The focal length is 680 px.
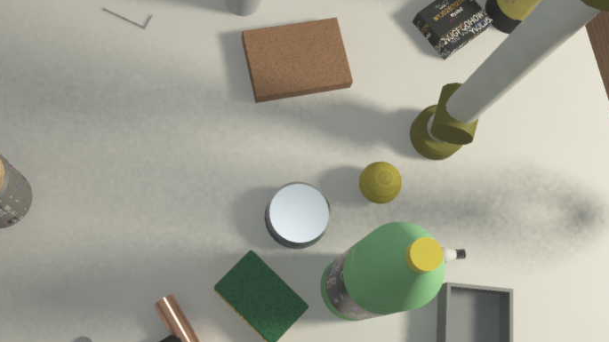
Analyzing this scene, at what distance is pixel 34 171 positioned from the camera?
2.858 feet

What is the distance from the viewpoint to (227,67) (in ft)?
3.101

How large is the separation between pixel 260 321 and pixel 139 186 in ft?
0.779

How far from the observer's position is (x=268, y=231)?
88.8cm

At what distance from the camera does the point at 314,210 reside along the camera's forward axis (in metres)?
0.873

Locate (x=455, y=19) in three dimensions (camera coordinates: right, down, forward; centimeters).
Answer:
(21.7, -21.7, 98.2)

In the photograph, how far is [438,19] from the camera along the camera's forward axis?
978 millimetres

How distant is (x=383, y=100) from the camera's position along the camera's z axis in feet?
3.166

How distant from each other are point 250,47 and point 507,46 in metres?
0.377

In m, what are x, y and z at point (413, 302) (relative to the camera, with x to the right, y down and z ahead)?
(0.105, 0.126, 0.647)

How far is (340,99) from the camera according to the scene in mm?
957

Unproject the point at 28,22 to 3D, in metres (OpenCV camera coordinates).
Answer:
(-0.376, -0.203, 0.923)

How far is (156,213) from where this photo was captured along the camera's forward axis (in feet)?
2.884

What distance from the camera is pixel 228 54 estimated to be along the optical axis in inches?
37.43
